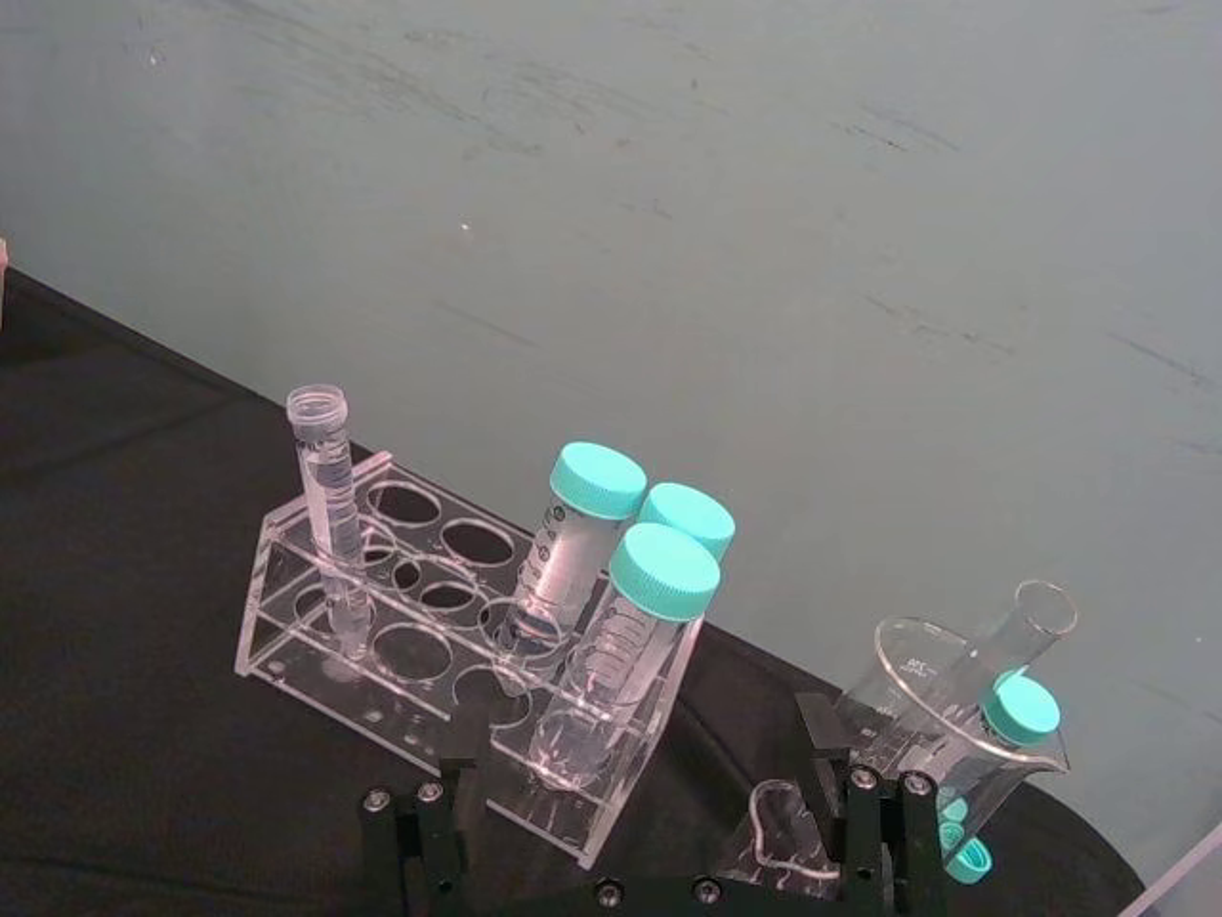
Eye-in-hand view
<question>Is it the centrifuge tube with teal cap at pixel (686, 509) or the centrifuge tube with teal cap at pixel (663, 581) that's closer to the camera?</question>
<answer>the centrifuge tube with teal cap at pixel (663, 581)</answer>
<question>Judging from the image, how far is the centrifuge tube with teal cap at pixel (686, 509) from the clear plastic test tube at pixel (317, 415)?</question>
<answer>5.0 in</answer>
